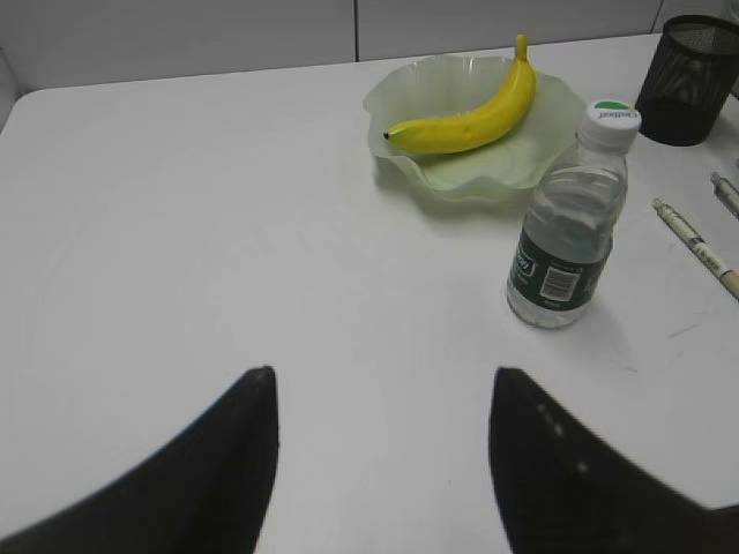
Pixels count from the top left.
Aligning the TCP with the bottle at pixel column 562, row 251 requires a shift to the right.
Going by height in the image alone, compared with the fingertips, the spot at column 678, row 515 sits lower.
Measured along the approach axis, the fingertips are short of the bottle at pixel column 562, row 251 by 24.1 cm.
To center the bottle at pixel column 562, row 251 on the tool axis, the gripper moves 12.0 cm to the right and 5.5 cm down.
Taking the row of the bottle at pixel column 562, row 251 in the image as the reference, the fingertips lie below it.
